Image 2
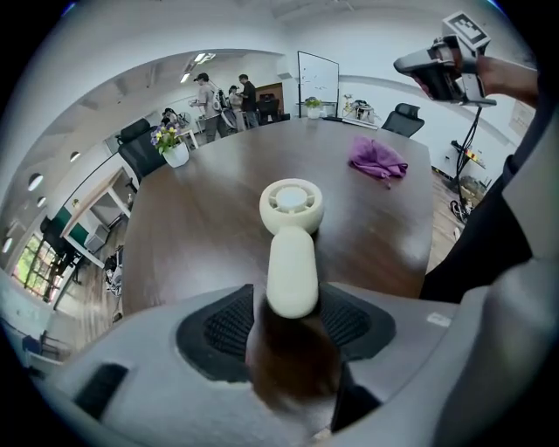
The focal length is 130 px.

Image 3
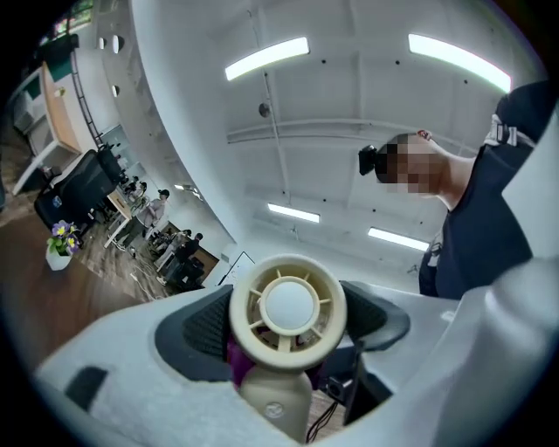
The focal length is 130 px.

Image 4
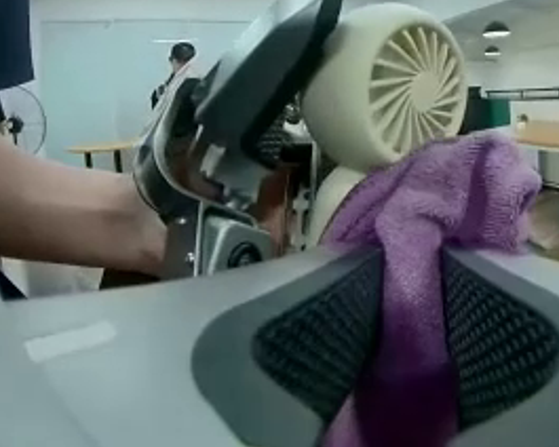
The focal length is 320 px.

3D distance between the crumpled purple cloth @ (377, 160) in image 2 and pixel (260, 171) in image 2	26.7 cm
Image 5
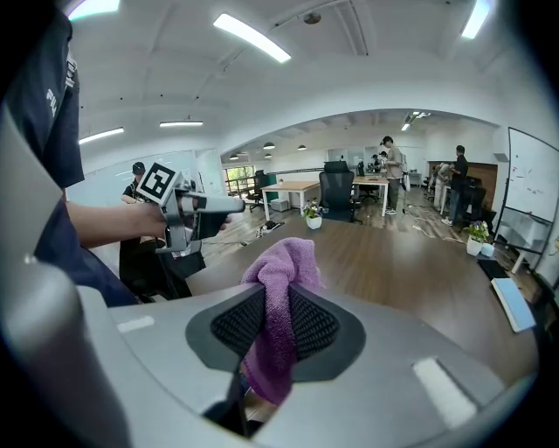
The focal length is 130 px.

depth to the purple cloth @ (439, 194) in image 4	9.8 cm
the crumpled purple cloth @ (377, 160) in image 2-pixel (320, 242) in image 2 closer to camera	pixel (320, 242) in image 2
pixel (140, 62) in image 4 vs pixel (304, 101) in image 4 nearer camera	pixel (304, 101) in image 4
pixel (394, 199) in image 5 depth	243.0 cm
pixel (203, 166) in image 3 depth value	245.7 cm
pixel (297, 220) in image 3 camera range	369.9 cm
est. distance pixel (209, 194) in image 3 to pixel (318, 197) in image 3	251.2 cm
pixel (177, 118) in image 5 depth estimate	312.5 cm
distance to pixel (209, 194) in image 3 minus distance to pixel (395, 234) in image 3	92.6 cm
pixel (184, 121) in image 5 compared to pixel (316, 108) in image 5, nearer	pixel (316, 108) in image 5
